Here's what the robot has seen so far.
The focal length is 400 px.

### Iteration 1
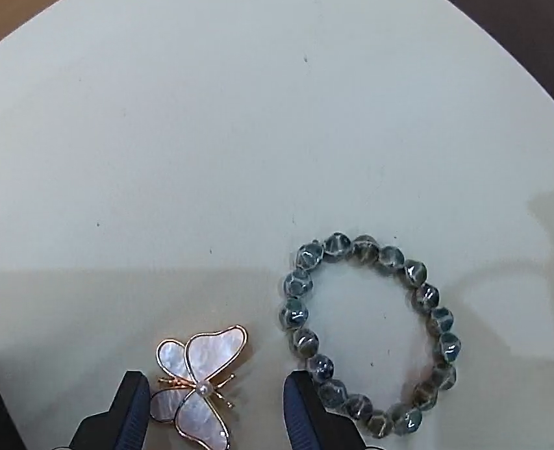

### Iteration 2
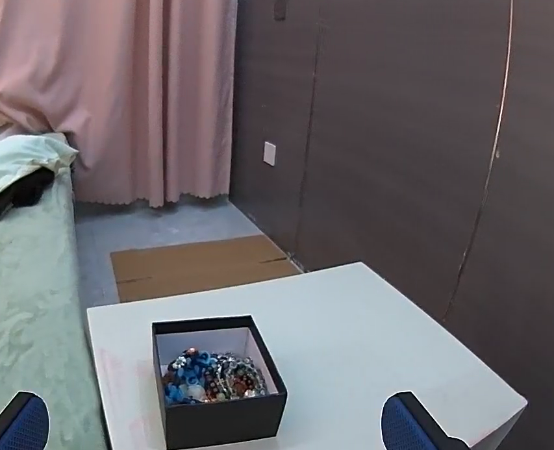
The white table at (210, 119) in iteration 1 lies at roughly 15.0 cm from the camera.
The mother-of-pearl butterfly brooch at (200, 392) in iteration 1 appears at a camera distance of 11.6 cm.
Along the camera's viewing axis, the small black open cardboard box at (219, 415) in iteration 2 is 29.9 cm out.
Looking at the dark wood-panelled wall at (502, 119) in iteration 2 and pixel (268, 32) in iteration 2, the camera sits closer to the dark wood-panelled wall at (502, 119) in iteration 2.
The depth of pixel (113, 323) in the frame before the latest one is 12.3 cm.
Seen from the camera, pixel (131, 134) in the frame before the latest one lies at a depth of 14.6 cm.
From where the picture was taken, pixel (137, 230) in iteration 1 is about 13.4 cm away.
